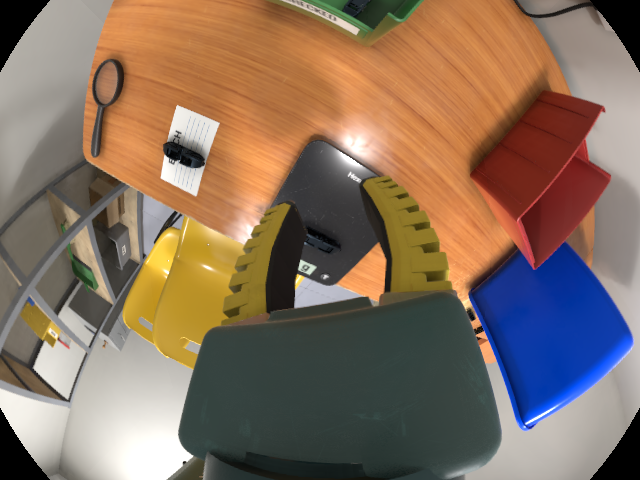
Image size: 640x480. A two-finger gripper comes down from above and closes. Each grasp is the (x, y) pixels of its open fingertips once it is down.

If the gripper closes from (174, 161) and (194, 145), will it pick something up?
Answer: Yes

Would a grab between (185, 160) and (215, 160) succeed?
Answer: No

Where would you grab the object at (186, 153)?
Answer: [[182, 171], [190, 134]]

